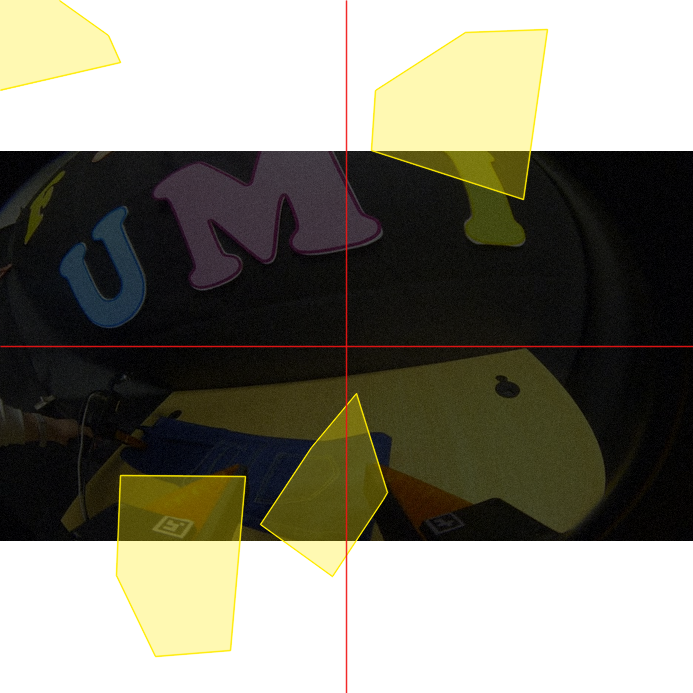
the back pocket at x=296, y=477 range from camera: 29.4 cm
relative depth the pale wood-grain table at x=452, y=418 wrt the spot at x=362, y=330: -8.9 cm
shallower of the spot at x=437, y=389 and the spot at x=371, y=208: The spot at x=371, y=208
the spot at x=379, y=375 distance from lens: 53.4 cm
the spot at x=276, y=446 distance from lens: 36.3 cm
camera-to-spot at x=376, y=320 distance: 44.5 cm
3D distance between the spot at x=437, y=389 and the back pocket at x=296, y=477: 32.1 cm
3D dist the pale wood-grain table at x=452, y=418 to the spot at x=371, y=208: 41.1 cm
